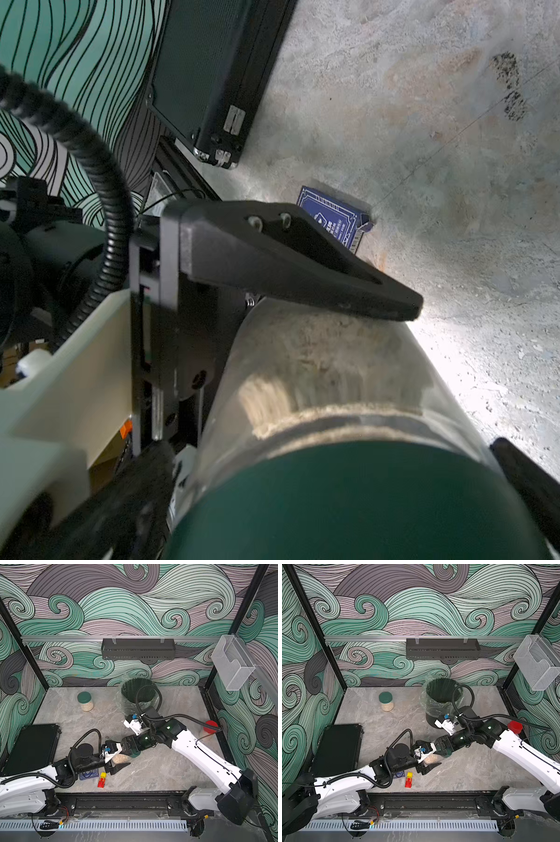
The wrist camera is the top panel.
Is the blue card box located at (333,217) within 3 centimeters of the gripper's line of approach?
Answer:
Yes
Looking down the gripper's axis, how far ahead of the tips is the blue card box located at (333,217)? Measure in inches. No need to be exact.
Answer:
11 inches
